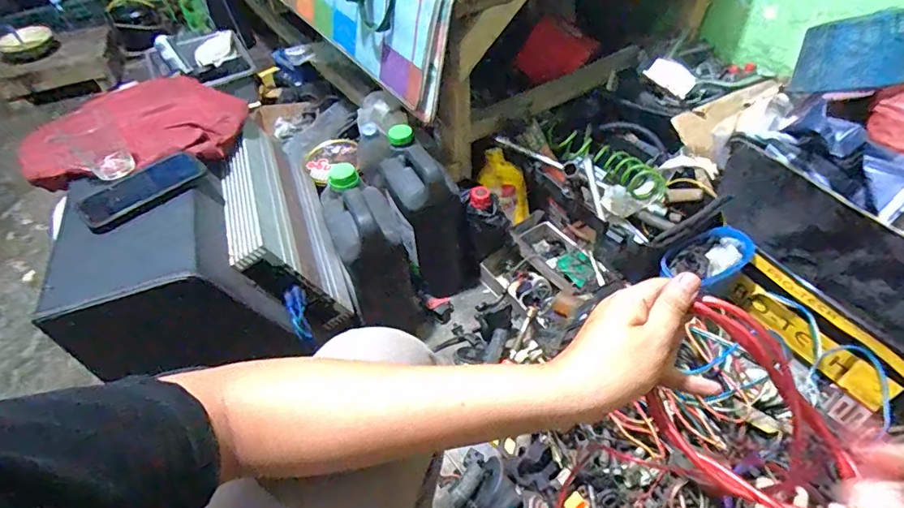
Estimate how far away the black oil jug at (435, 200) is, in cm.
97.5
